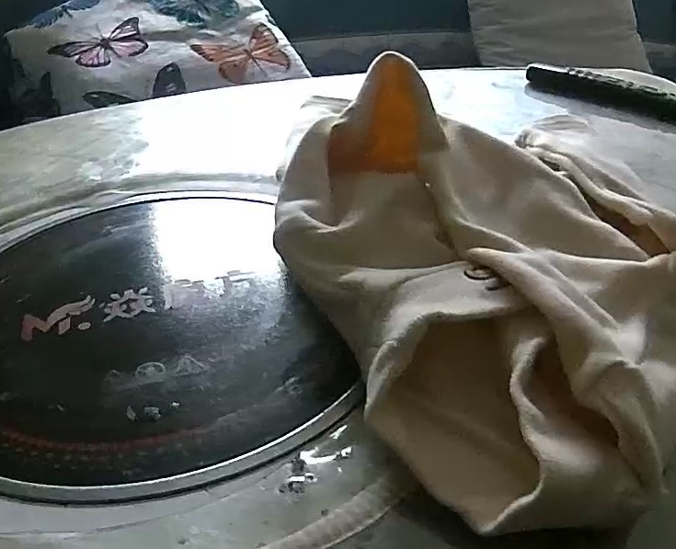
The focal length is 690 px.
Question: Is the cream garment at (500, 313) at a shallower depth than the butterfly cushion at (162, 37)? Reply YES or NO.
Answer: YES

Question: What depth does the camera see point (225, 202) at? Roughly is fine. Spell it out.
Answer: three hundred ninety-eight millimetres

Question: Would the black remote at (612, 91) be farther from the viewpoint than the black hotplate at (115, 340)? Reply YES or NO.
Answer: YES

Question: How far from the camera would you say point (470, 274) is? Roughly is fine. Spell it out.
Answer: two hundred fifty-six millimetres

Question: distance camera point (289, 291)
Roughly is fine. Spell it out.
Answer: three hundred ten millimetres

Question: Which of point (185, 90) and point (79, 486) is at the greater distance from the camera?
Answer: point (185, 90)

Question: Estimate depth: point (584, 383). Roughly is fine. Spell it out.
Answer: one hundred ninety-nine millimetres

